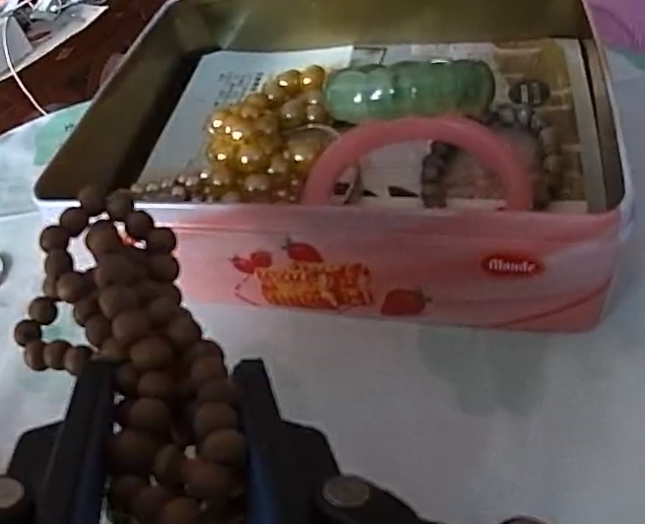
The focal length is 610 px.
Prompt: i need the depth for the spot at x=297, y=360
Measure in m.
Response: I'd estimate 0.186 m.

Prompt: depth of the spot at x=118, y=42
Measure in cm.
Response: About 117.4 cm from the camera.

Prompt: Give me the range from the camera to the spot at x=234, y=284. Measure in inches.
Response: I'd estimate 7.8 in.

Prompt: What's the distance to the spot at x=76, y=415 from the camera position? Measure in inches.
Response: That's 3.6 in.

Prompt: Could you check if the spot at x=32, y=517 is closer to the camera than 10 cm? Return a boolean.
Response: true

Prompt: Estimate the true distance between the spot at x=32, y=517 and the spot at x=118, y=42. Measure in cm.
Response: I'd say 127.3 cm.

